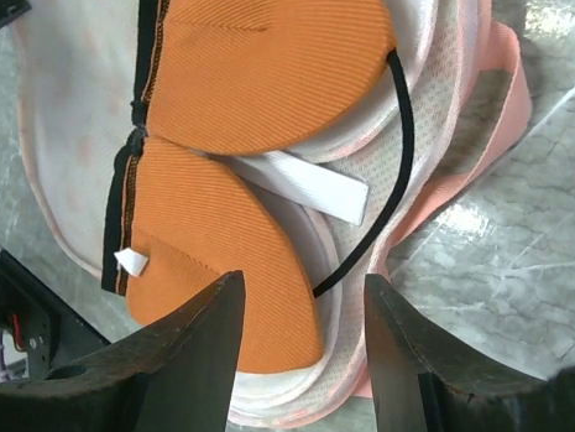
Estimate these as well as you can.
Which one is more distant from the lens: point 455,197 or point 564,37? Point 455,197
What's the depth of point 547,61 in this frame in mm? 182 mm
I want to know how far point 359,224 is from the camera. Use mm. 233 mm
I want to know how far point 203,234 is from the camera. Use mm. 255 mm
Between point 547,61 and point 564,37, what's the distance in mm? 10 mm
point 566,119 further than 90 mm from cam Yep
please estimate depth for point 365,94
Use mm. 201 mm
